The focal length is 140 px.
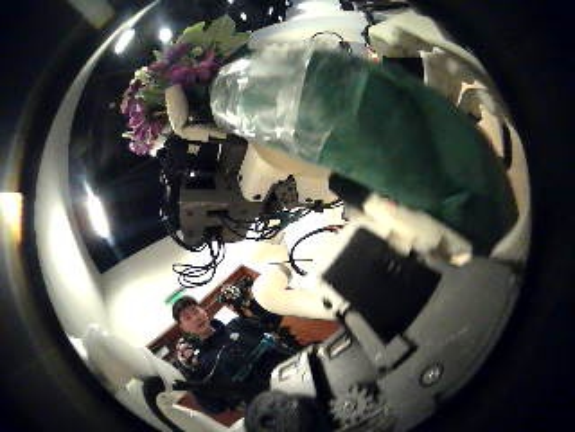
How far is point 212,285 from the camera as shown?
1263 mm

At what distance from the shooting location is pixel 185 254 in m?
1.585

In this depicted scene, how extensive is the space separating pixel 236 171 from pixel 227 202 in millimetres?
24

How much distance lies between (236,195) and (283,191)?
31 mm

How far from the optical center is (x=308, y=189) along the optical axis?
9.3 centimetres

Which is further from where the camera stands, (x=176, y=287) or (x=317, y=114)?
(x=176, y=287)

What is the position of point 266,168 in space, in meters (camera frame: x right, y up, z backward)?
(-0.009, 0.025, -0.073)

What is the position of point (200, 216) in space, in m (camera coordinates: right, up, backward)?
(-0.057, -0.003, -0.085)

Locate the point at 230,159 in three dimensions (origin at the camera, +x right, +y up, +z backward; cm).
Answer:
(-3.5, 3.5, -8.3)

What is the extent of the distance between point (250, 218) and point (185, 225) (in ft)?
0.163

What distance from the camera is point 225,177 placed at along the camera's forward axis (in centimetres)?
8.9

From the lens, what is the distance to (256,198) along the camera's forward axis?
89 millimetres

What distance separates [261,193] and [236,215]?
0.027m

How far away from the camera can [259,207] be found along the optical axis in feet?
0.331

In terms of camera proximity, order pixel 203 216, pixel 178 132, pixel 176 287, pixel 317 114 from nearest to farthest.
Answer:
pixel 317 114 < pixel 178 132 < pixel 203 216 < pixel 176 287

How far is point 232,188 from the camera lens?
0.088 meters

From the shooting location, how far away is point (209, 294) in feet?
3.738

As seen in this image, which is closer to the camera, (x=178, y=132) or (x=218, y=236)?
(x=178, y=132)

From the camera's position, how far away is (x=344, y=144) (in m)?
0.036

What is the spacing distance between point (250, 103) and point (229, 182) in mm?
60

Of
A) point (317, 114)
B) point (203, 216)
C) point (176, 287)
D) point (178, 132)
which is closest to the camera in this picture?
point (317, 114)

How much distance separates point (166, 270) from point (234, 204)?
2028 mm
